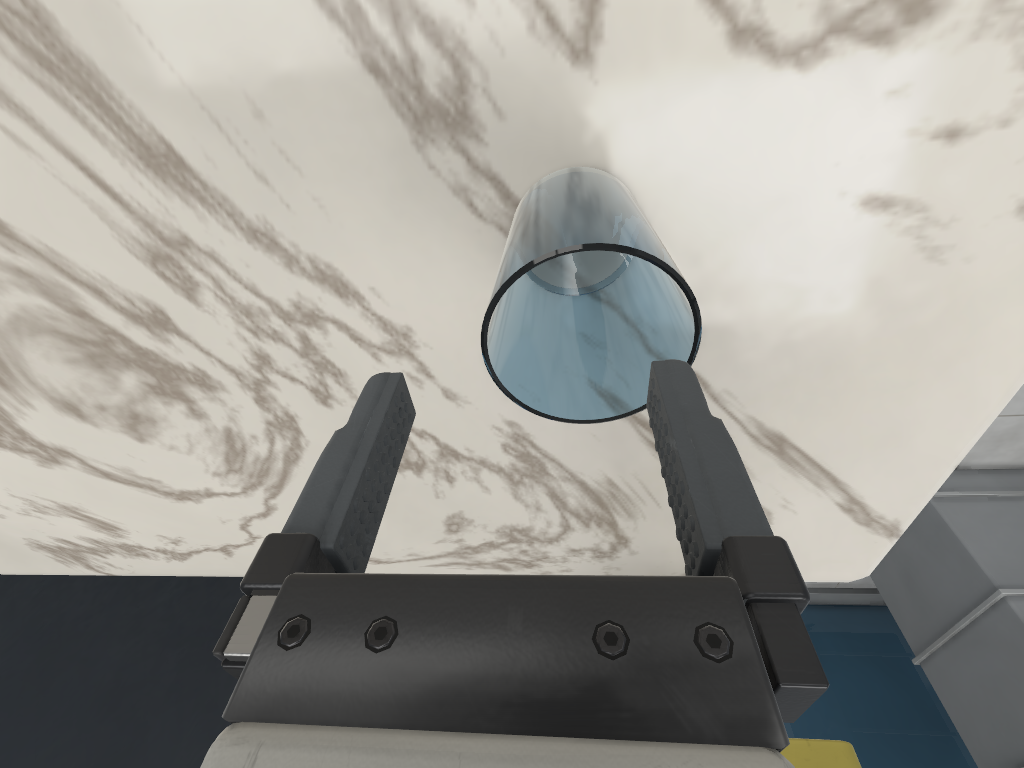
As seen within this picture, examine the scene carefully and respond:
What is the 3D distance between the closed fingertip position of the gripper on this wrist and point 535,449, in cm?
17.8

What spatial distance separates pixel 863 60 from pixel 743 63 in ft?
0.136

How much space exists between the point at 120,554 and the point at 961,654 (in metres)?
2.080

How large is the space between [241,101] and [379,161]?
0.056 m

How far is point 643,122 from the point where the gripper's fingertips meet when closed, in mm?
123

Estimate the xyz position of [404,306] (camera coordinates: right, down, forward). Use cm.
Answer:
(-5.7, -4.1, 23.7)

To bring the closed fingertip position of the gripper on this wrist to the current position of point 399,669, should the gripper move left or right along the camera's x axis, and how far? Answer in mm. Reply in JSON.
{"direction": "left", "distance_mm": 19}

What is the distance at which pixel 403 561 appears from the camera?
41.1 centimetres

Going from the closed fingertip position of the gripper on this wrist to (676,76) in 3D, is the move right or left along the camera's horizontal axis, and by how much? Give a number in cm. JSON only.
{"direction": "right", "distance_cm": 5.7}

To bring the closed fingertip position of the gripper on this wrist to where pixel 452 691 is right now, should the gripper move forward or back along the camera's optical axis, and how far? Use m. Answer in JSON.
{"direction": "back", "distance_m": 0.074}

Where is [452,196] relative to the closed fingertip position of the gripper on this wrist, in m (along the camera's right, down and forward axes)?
(-0.030, -0.084, 0.069)

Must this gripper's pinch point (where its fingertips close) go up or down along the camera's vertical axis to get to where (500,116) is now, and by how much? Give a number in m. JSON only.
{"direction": "up", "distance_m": 0.107}

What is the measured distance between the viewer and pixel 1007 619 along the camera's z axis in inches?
47.90

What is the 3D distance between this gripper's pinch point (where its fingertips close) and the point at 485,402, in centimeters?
14.9

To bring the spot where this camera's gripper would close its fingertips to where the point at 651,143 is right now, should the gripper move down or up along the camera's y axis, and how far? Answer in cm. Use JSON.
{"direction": "up", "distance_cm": 9.8}

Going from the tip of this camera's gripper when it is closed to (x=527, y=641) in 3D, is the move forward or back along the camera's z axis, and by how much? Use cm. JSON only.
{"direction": "back", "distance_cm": 7.0}

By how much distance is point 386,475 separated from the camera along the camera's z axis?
0.114 m

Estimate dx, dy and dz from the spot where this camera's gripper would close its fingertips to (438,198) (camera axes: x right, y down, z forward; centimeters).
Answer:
(-3.7, -8.4, 7.0)

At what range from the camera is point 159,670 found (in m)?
0.888

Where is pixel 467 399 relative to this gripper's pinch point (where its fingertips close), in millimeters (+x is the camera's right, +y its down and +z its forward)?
(-31, 8, 147)
